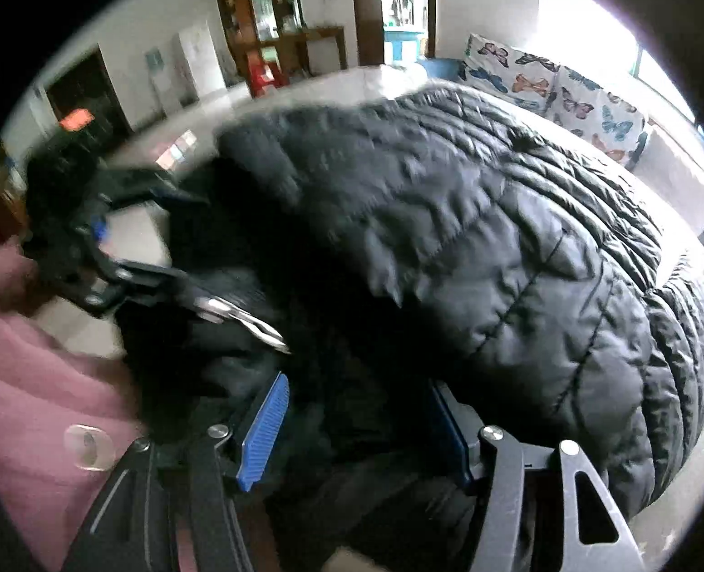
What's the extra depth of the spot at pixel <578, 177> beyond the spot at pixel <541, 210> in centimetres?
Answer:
3.6
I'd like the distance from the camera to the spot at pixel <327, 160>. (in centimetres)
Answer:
22.9
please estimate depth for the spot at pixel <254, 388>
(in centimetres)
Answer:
13.4
